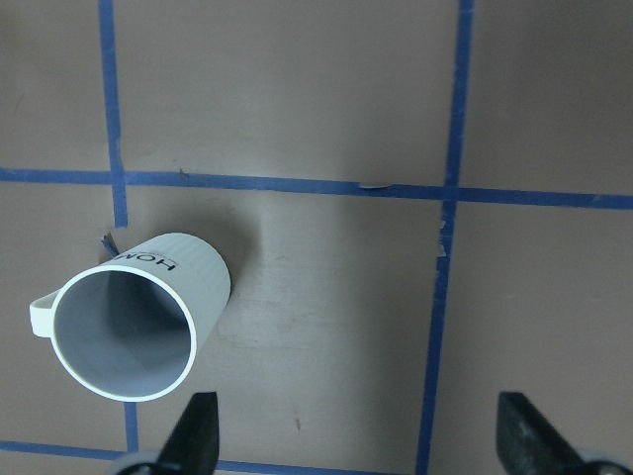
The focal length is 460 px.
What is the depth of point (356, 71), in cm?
30.9
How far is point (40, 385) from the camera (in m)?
0.376
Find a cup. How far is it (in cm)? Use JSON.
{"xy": [137, 317], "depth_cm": 33.6}
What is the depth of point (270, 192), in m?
0.330
